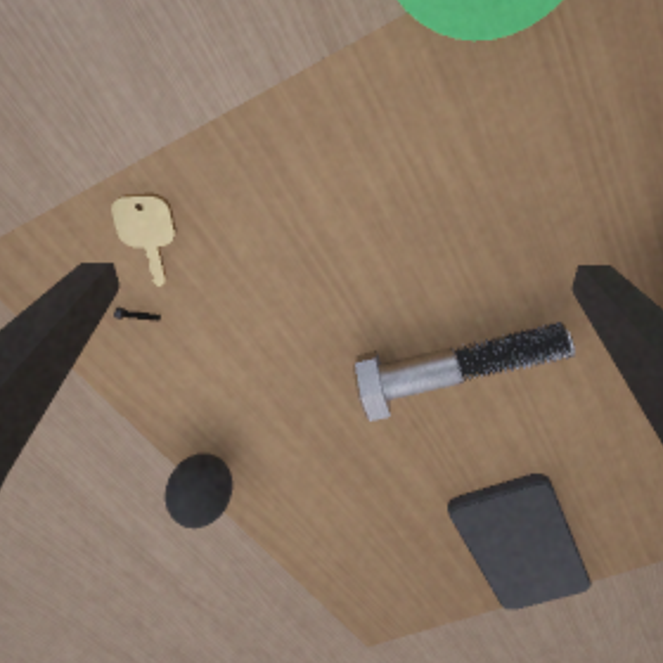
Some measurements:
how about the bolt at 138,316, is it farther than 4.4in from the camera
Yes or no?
yes
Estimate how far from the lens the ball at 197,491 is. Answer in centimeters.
31.0cm
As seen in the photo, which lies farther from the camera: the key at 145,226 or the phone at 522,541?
the phone
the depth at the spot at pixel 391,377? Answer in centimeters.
26.8cm
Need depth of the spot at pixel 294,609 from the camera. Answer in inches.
18.4in
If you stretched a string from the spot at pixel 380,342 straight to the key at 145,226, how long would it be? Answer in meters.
0.140m
